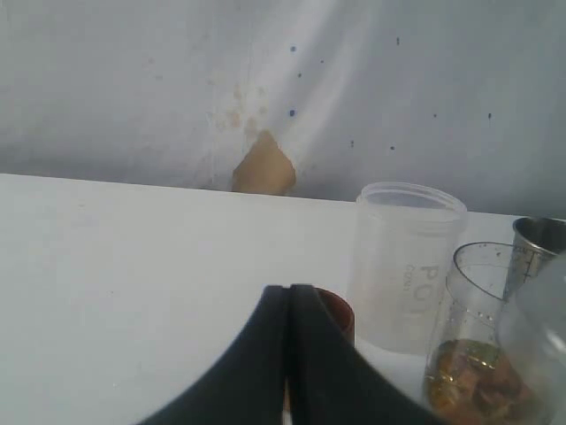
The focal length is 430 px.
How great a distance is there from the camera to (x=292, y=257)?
22.81 inches

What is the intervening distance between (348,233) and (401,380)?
0.285 meters

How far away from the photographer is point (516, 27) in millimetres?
690

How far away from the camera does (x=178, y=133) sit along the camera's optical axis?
2.579 ft

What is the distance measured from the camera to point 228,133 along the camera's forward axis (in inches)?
30.82

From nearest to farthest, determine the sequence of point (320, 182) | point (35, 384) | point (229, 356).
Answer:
1. point (229, 356)
2. point (35, 384)
3. point (320, 182)

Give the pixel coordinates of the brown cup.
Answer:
(340, 315)

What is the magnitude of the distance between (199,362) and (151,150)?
495 millimetres

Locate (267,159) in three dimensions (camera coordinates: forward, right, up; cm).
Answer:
(79.9, -2.8, 6.1)

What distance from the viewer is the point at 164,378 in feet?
1.234

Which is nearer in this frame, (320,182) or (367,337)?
(367,337)

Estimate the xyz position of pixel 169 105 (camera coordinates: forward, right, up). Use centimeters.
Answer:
(76.6, -19.8, 15.3)

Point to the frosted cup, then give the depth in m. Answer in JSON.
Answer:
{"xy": [409, 266], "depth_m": 0.386}

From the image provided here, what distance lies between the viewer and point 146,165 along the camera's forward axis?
81.2 centimetres

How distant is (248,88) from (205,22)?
0.400 ft

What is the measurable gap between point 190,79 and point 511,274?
1.938 ft

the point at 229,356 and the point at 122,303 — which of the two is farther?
the point at 122,303

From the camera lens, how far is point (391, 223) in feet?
1.254

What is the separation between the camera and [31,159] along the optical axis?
0.812m
